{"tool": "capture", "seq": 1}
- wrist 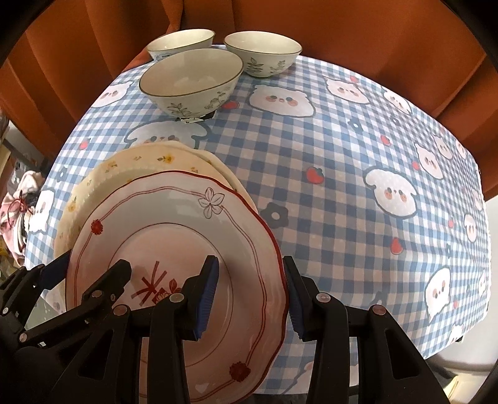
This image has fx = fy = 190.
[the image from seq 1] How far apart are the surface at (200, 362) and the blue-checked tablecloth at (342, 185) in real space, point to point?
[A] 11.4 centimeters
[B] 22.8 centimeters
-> B
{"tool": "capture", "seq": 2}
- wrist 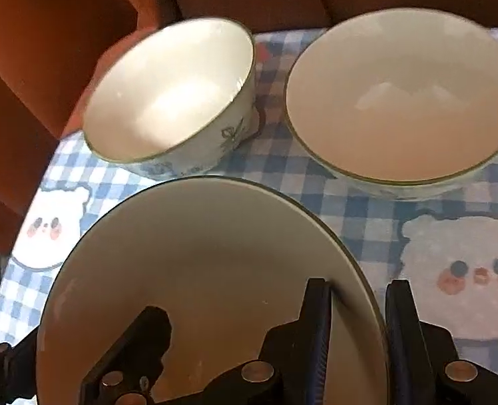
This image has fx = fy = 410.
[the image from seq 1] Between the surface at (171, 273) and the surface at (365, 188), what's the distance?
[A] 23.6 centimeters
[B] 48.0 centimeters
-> A
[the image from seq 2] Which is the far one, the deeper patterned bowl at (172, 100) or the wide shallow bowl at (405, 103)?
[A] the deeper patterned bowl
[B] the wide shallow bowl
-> A
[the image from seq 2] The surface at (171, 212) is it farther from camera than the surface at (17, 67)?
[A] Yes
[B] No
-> B
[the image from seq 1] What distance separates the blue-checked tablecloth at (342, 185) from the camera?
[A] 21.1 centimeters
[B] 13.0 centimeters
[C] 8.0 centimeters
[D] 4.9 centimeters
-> A
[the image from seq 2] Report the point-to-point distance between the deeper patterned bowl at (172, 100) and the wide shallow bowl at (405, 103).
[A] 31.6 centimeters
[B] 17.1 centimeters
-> B
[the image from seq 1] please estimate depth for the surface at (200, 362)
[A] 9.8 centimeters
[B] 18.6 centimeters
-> A
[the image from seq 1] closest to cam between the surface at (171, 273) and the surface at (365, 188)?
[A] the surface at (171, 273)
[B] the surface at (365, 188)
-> A
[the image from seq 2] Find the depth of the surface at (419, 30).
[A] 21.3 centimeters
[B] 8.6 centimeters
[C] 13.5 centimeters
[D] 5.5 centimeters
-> A
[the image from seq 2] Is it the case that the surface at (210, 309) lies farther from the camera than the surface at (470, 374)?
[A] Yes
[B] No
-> A
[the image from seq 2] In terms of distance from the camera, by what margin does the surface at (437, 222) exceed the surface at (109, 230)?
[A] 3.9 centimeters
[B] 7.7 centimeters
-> B
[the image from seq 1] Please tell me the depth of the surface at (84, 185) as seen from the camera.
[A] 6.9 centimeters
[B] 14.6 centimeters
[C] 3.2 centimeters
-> B
